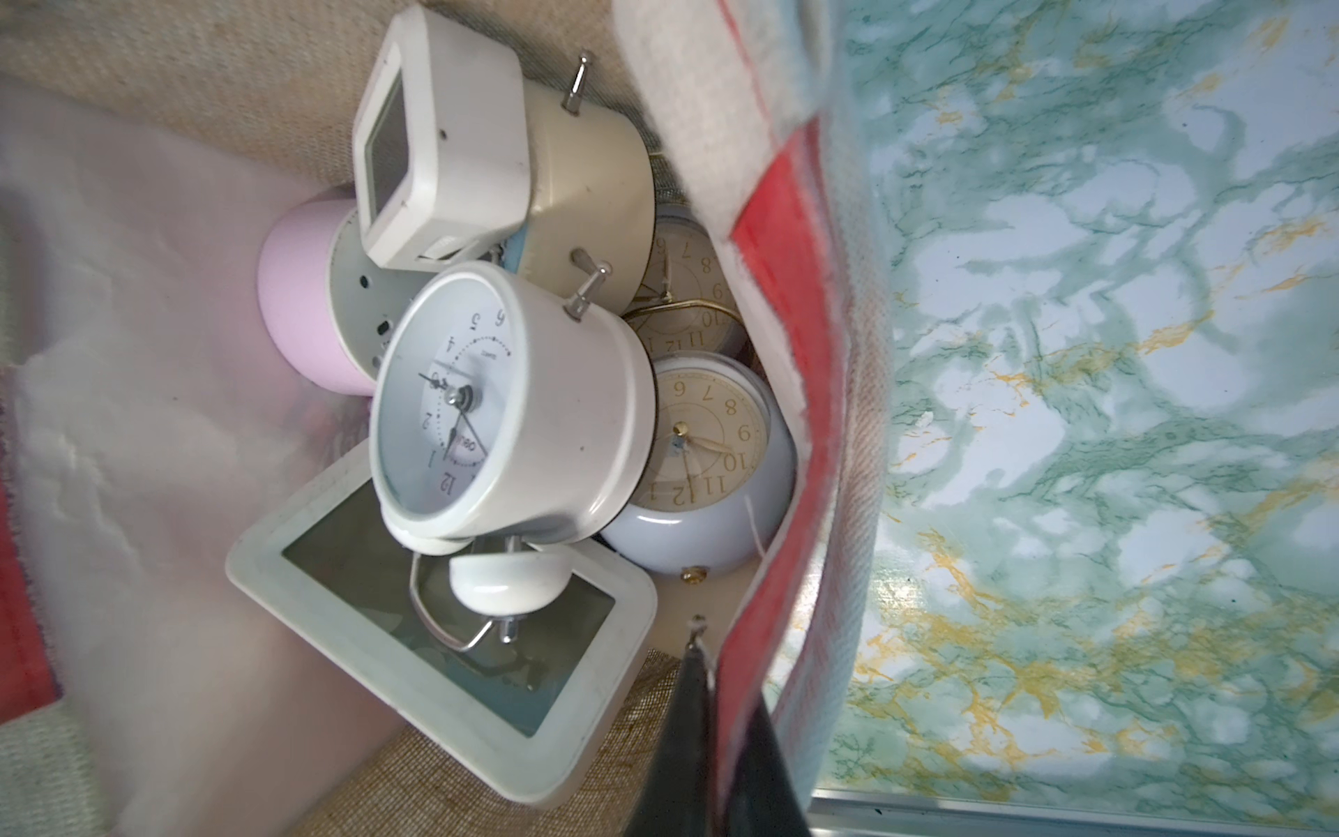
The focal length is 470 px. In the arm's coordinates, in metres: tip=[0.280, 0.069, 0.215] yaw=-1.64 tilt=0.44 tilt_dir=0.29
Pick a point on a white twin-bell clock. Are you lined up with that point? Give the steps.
White twin-bell clock: at (508, 406)
Where the gripper would land: (723, 549)
Gap right in the image ≈ -0.052 m
Gap up in the image ≈ 0.051 m
Image right, in the arm's axes = (cos(yaw), sin(yaw)) = (cos(-1.64), sin(-1.64)) = (-0.069, -0.998)
Image up, in the arm's axes = (-sin(yaw), cos(yaw)) = (0.998, -0.069)
Move = gap right × image right + gap up × image up = -0.052 × (-0.069, -0.998) + 0.051 × (0.998, -0.069) = (0.054, 0.048) m
New position = tip + move = (0.280, 0.069) + (0.054, 0.048) = (0.334, 0.117) m
Distance to move = √(0.054² + 0.048²) = 0.072 m
Lined up (within 0.02 m)? 0.072 ≥ 0.02, so no
